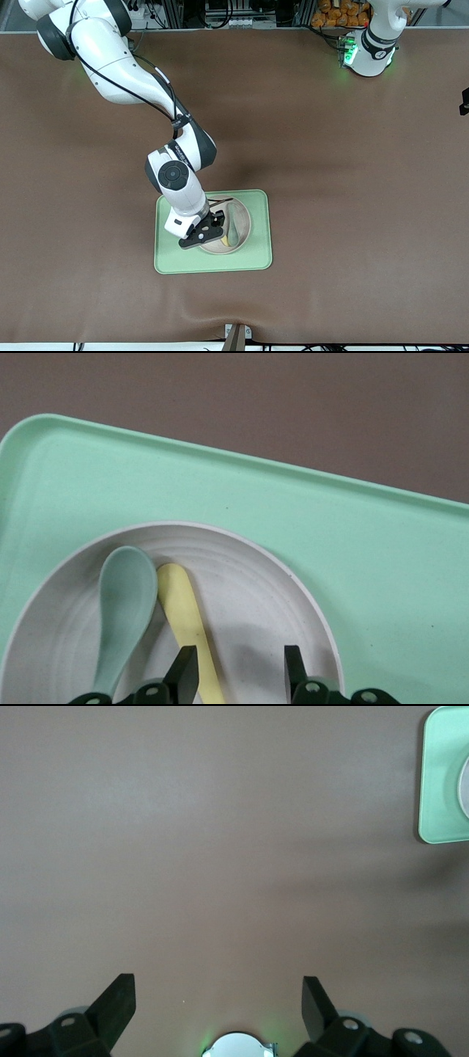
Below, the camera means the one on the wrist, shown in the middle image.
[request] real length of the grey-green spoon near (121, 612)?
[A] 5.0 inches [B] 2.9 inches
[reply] B
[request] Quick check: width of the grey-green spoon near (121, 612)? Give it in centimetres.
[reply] 3.0 centimetres
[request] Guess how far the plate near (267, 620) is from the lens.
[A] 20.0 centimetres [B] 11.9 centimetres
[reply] A
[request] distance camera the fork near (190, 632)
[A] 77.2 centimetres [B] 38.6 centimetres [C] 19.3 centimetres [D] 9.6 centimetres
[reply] C
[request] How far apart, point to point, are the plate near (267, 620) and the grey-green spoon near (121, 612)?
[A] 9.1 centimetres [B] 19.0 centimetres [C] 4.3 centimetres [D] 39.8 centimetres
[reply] A
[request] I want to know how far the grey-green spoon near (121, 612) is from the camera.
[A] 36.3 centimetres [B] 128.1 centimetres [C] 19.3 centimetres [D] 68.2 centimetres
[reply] C
